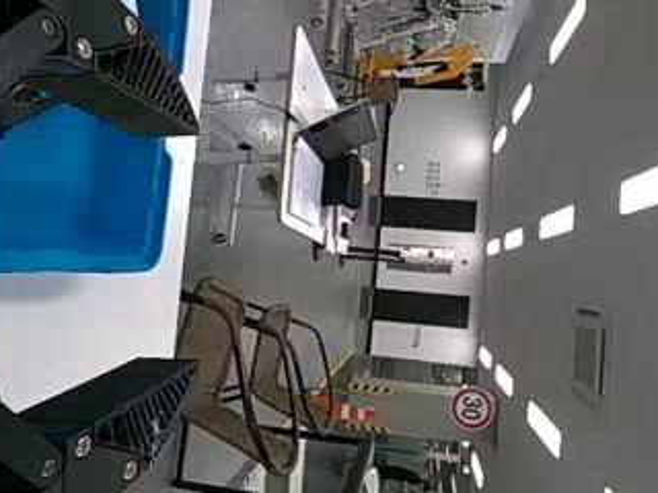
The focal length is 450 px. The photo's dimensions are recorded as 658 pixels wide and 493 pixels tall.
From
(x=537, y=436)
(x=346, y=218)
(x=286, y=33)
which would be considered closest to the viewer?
(x=346, y=218)

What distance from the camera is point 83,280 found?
1.573 feet

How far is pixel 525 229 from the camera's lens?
6568 millimetres

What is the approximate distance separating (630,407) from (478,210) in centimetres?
580.6

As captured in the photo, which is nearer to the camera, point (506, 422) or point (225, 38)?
point (225, 38)

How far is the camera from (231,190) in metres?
2.572

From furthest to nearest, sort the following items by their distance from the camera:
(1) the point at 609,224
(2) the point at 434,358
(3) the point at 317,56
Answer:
(2) the point at 434,358, (3) the point at 317,56, (1) the point at 609,224

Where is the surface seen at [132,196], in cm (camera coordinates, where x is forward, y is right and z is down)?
(45.2, -19.3, -5.0)

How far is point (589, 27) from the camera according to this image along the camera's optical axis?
4.534m

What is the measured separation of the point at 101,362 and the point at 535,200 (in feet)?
21.147

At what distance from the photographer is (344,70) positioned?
5.151 metres

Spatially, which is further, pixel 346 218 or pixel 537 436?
pixel 537 436

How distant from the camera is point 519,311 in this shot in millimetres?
6589

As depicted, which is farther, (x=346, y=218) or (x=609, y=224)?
(x=609, y=224)

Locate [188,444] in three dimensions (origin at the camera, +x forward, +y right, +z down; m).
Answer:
(2.392, -0.736, 1.045)

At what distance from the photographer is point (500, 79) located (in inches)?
319.26

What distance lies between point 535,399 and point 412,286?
395.8 centimetres

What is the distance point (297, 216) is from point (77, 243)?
0.977 m

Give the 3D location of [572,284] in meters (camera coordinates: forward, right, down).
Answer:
(4.496, 2.546, 0.397)

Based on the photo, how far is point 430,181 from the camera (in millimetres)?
8590

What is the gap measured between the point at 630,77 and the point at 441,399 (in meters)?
5.958

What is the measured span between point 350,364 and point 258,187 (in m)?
6.476

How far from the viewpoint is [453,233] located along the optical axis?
8.740m
